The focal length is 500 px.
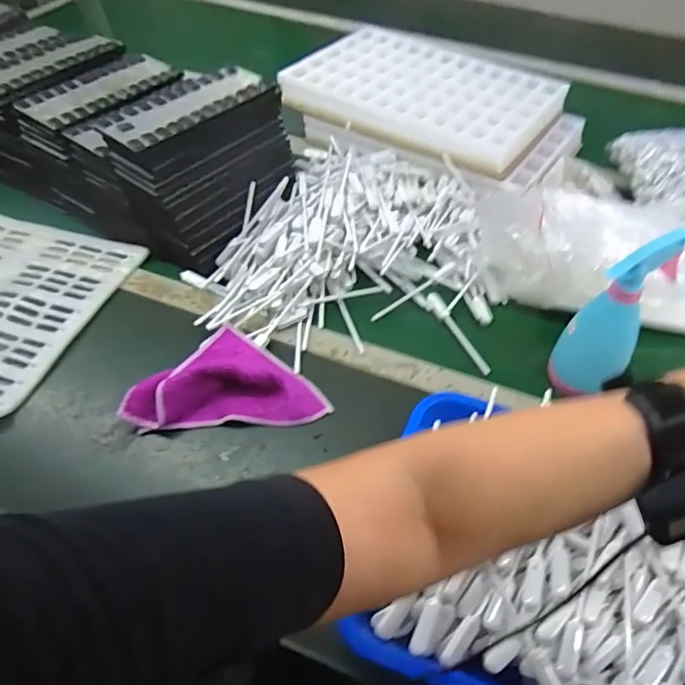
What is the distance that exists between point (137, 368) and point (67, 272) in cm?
21.2

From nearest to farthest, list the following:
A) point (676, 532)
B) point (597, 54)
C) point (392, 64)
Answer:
point (676, 532) → point (392, 64) → point (597, 54)

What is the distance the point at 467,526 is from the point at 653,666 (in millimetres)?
250

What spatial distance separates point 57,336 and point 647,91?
1.16 metres

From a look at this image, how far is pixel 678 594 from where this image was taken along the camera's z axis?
357mm

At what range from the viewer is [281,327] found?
2.102ft

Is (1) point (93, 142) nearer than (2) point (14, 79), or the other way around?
(1) point (93, 142)

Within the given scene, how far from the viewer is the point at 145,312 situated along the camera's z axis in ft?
2.20

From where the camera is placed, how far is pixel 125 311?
671mm

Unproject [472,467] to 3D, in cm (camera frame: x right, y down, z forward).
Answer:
(7.1, 6.9, 25.6)

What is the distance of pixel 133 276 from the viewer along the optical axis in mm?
719

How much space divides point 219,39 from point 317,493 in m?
1.46

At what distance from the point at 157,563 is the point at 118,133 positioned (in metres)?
0.52

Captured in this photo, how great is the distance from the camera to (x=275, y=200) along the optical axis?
0.70 metres

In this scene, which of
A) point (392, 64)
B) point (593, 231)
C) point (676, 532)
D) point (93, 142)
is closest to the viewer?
point (676, 532)

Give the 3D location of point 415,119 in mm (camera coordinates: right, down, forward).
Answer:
(120, -336, 797)

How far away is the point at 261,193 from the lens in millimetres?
723

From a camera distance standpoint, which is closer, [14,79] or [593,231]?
[593,231]

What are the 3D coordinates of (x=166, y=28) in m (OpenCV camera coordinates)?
(-0.429, -0.787, 1.450)

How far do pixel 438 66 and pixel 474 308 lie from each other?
50.5 cm

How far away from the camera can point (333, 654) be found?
15.62 inches

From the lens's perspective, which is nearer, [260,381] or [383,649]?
[383,649]

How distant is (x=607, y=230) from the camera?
569mm
